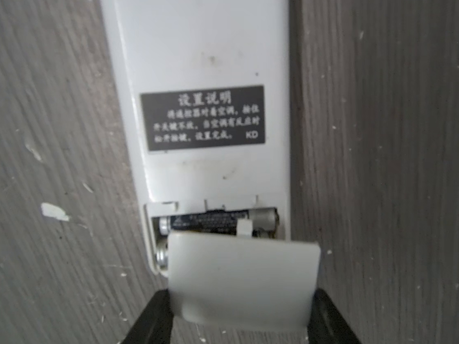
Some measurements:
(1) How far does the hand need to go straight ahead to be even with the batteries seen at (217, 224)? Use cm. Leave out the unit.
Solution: 1.2
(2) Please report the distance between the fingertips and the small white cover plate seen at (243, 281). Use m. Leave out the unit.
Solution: 0.014
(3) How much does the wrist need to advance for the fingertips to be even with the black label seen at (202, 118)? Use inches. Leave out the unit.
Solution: 0.7
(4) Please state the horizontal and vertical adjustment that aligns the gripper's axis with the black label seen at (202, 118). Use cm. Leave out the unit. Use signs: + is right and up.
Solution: [-1.1, 5.7]
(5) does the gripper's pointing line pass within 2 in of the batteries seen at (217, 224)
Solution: Yes
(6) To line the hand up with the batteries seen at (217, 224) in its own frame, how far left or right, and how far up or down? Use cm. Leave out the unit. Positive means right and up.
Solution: [-0.7, 2.3]
